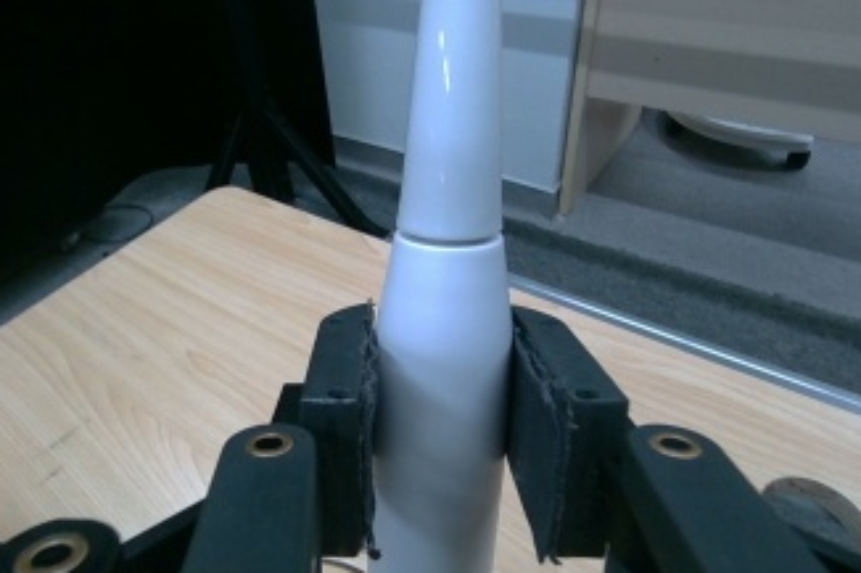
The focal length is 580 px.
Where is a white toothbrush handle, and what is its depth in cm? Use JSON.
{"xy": [442, 397], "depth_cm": 8.8}
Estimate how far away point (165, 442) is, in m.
0.363
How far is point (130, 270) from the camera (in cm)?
49.6
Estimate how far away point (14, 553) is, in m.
0.057
